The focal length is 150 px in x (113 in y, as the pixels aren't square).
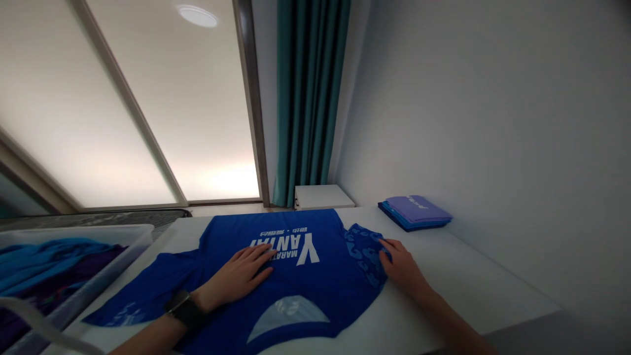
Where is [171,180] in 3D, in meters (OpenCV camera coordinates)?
(-1.428, 0.005, 1.541)

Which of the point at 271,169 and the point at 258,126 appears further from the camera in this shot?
the point at 271,169

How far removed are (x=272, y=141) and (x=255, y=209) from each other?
1198mm

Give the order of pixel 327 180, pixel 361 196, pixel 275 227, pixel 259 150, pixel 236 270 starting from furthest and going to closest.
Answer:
pixel 327 180 > pixel 259 150 > pixel 361 196 > pixel 275 227 > pixel 236 270

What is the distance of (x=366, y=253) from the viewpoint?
43.3 centimetres

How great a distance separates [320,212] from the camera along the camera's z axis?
60.3 cm

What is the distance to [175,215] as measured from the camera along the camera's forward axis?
0.83 meters

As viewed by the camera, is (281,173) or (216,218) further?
(281,173)

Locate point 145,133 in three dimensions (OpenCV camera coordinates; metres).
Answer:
(-1.342, -0.485, 1.228)

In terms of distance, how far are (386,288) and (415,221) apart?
0.924ft

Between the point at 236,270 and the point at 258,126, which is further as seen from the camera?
the point at 258,126

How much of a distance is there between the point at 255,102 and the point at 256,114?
105 millimetres

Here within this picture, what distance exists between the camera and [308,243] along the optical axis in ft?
1.49

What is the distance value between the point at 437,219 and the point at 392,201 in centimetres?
15.7

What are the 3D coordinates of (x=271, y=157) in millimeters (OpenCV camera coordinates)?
(-374, -261, 1337)

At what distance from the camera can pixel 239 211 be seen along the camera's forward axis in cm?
181.0

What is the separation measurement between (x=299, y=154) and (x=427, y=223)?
1.05 meters

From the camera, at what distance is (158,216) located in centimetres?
82.5

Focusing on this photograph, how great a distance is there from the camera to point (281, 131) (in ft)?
3.76

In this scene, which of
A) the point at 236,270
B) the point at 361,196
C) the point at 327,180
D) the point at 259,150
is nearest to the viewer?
the point at 236,270

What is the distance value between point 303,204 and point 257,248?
36.39 inches

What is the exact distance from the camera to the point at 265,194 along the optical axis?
1.65 metres

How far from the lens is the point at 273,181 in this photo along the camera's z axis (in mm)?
1491
